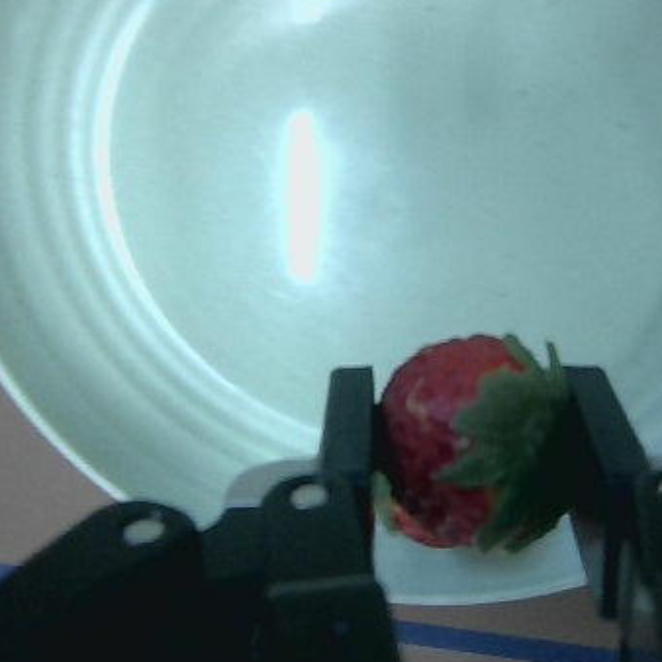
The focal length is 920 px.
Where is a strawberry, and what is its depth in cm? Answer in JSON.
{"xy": [471, 406], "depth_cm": 12.9}
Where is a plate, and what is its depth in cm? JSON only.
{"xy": [343, 49], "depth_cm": 19.8}
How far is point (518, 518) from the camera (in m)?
0.133
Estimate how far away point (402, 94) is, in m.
0.201
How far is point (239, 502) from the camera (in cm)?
11.3
